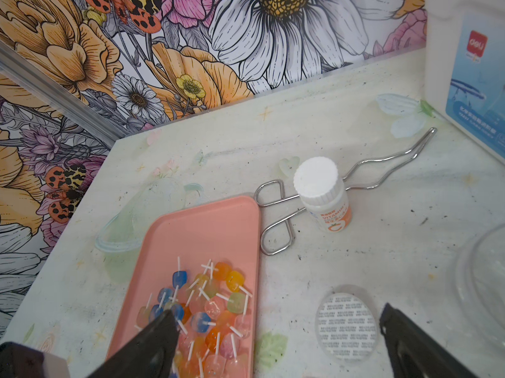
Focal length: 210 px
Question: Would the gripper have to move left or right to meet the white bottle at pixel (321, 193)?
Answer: Right, as far as I can tell.

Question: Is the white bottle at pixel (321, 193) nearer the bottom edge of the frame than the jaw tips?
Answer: No.

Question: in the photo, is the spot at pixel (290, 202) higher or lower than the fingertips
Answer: In the photo, the spot at pixel (290, 202) appears higher than the fingertips.

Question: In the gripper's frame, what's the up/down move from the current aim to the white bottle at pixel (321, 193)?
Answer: About 1.0 centimeters up.

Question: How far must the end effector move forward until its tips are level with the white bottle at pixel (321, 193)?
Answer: Close to 10.2 centimeters.

